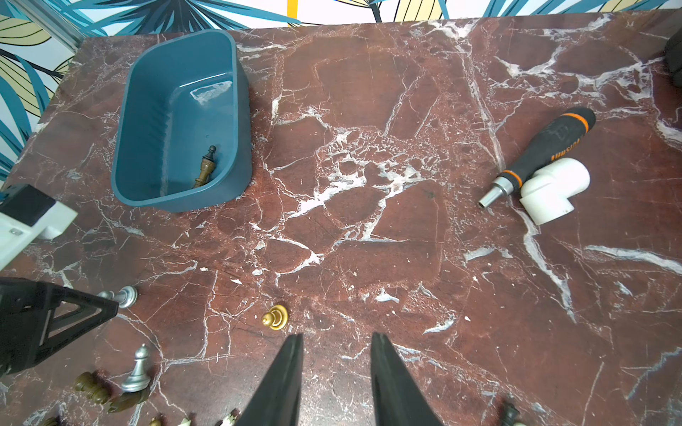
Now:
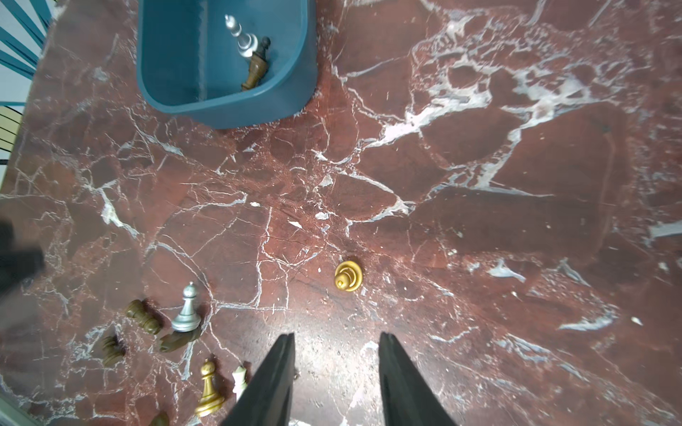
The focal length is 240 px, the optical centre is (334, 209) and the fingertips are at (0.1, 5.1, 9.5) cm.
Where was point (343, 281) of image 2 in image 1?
[271, 321]
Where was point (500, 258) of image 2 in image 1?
[382, 288]
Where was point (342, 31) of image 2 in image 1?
[270, 140]
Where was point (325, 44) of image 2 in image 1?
[258, 149]
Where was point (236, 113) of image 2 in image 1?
[189, 201]
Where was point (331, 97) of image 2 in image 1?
[263, 184]
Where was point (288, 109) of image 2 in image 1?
[232, 194]
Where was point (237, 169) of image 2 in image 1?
[190, 242]
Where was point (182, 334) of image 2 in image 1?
[130, 394]
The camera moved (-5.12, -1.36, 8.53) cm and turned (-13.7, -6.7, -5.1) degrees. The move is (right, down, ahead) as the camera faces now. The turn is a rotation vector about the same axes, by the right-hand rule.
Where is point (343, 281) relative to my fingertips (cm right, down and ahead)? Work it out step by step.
Same point in image 1: (271, 321)
Lens distortion: small
Corrected for the turn = (271, 321) rotated by (13.7, 6.7, 5.1) degrees = (297, 251)
Shift in x = 297 - 343 = -46 px
Pixels from centre = 297 - 334 = -37 px
Depth = (focal length * move right - pixels from centre * move ahead) / shift = (240 * (-5.12) - (-37) * 8.53) / (-46) = (-1228.8 - (-315.61)) / (-46) = -913.19 / (-46) = 19.9 cm
Right of the camera: about 0.8 cm
Down from the camera: about 5.5 cm
Offset = (right, down, depth) - fingertips = (0.8, 5.5, 19.9) - (0.1, 5.1, 9.5) = (0.7, 0.4, 10.4) cm
Between the fingers? no
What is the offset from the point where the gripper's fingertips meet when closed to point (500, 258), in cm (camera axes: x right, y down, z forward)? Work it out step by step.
Same point in image 1: (382, 288)
Lens distortion: small
Corrected for the turn = (382, 288) rotated by (13.7, 6.7, 5.1) degrees = (404, 234)
Shift in x = 404 - 500 = -96 px
Pixels from centre = 404 - 334 = 70 px
Depth = (focal length * move right - pixels from centre * move ahead) / shift = (240 * (-5.12) - 70 * 8.53) / (-96) = (-1228.8 - 597.1) / (-96) = -1825.9 / (-96) = 19.0 cm
Right of the camera: about 13.2 cm
Down from the camera: about 3.7 cm
Offset = (right, down, depth) - fingertips = (13.2, 3.7, 19.0) - (0.1, 5.1, 9.5) = (13.1, -1.4, 9.5) cm
Between the fingers? no
